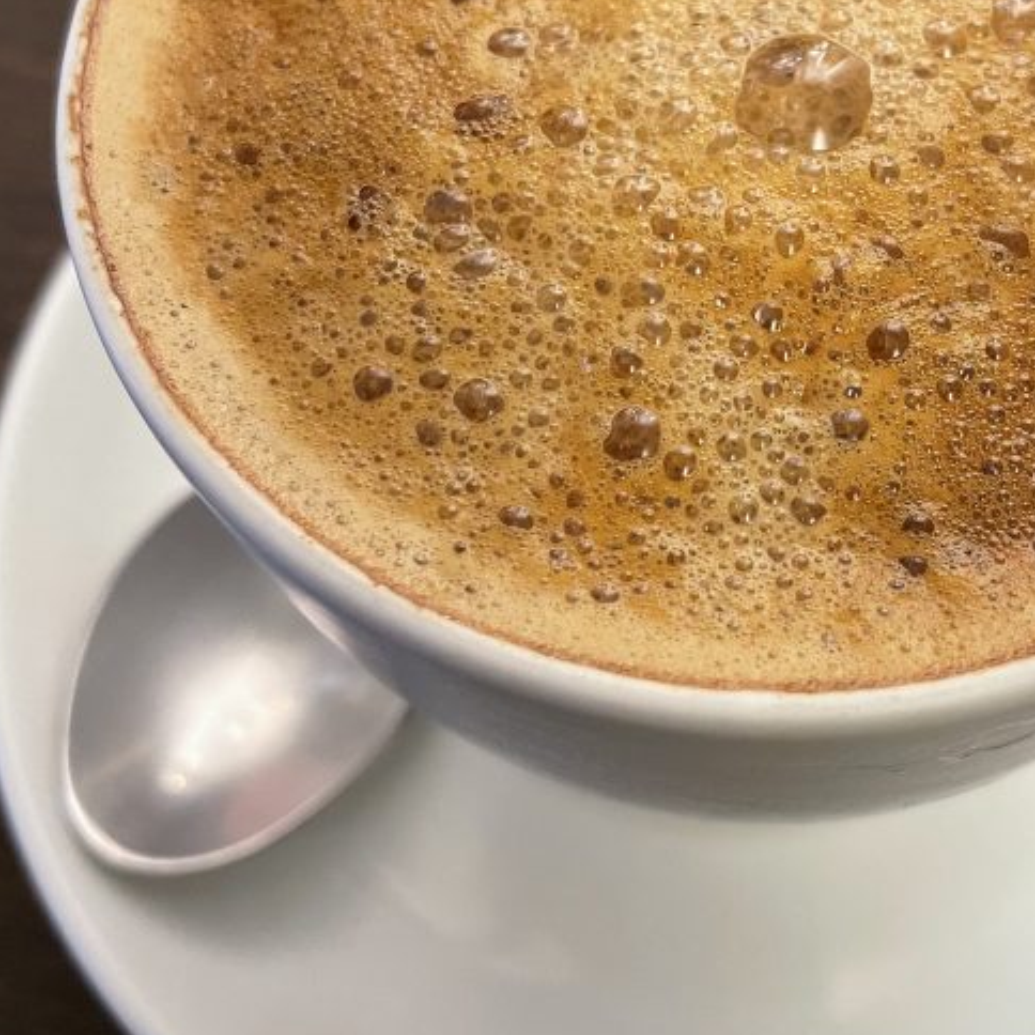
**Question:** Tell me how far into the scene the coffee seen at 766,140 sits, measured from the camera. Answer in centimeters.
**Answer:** 22.6 cm

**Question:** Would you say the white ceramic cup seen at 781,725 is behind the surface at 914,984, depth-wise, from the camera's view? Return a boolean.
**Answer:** false

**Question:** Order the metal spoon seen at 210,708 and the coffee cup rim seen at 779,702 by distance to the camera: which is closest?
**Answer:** the coffee cup rim

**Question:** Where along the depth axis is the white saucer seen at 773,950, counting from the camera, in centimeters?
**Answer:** 24.5 cm

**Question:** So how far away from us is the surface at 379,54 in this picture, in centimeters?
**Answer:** 22.9 cm

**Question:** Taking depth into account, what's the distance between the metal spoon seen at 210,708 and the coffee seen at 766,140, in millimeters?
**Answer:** 74 mm

